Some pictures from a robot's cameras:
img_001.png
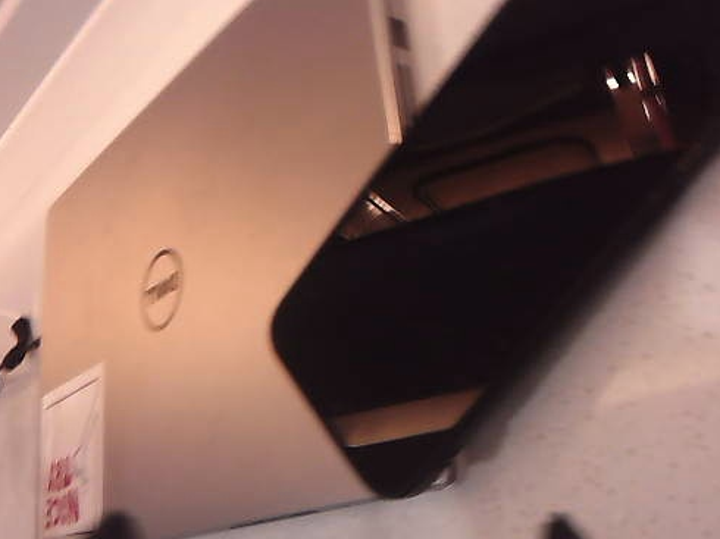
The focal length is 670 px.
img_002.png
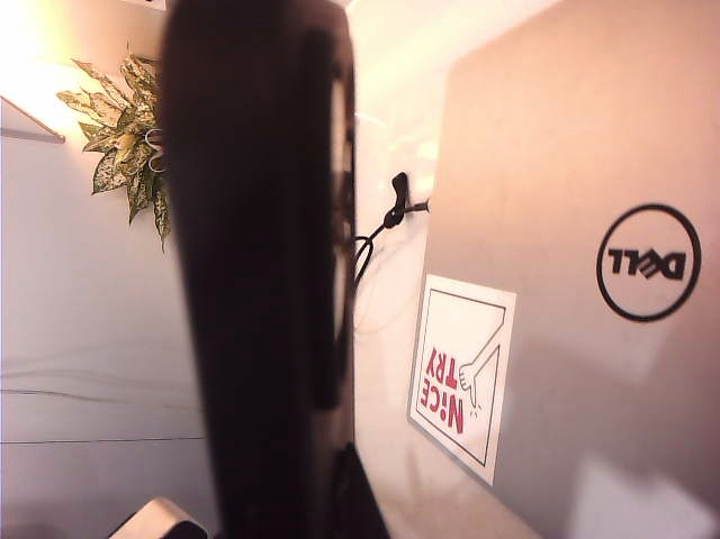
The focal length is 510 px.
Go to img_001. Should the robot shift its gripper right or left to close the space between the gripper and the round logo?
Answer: Left
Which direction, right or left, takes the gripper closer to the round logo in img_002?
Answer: Right
